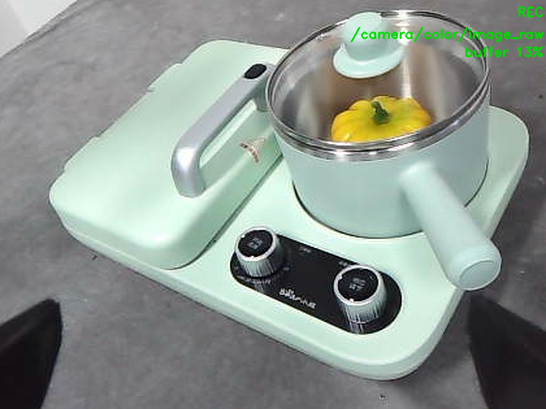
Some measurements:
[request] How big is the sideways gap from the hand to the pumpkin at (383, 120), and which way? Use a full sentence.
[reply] The lateral move that lines the hand up with the pumpkin at (383, 120) is 8.6 cm right.
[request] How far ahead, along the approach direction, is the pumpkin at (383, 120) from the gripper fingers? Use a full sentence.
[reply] Measured along the approach axis, the fingertips are short of the pumpkin at (383, 120) by 30.4 cm.
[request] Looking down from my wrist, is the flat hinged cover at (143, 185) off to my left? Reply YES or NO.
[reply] YES
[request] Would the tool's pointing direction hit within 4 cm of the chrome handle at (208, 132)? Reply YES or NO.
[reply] NO
